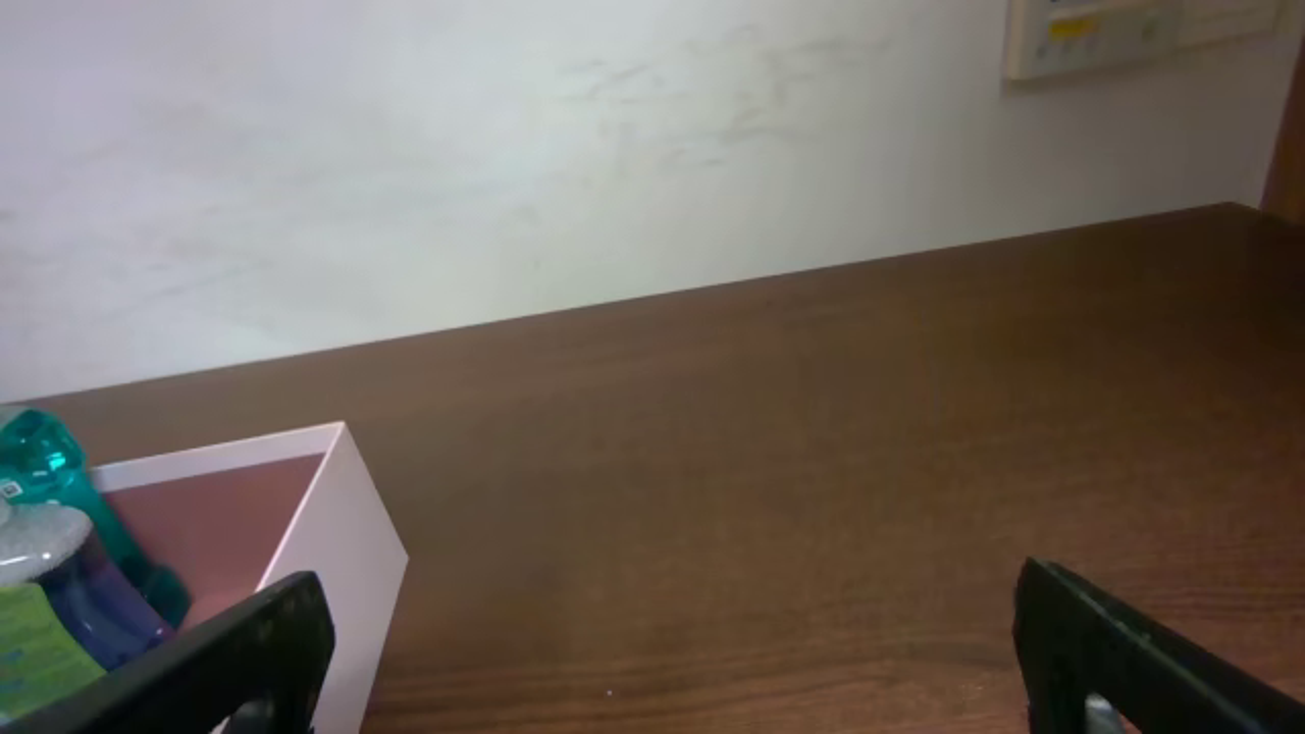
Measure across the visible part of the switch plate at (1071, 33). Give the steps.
Actual span ≈ 14.1 cm
Opposite edges: (1008, 39), (1175, 39)
Span in the image = 1175 - 1008 = 167 px
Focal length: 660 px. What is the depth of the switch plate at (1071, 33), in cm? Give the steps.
Depth = focal length × actual span / span in the image = 660 × 14.1 / 167 = 55.7 cm
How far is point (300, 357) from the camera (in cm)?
62.9
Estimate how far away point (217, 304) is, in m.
0.620
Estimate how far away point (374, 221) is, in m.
0.586
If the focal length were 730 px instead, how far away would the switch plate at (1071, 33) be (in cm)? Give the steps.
Depth = focal length × actual span / span in the image = 730 × 14.1 / 167 = 61.6 cm
